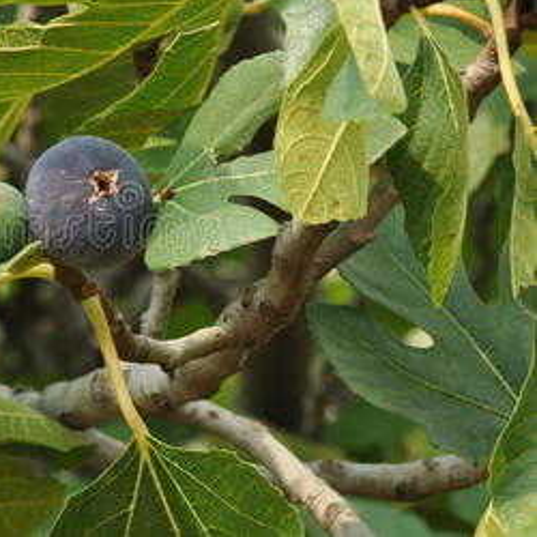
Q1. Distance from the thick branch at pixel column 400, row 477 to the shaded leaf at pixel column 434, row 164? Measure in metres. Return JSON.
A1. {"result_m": 0.255}

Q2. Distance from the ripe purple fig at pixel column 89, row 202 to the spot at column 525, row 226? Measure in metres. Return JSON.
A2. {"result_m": 0.145}

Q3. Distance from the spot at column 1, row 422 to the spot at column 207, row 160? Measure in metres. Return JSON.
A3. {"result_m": 0.192}

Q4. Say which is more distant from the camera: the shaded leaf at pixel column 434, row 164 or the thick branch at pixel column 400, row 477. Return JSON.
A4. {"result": "thick branch"}

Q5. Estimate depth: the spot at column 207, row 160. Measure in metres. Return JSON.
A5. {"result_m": 0.912}

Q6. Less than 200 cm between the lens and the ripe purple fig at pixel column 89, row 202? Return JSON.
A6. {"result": true}

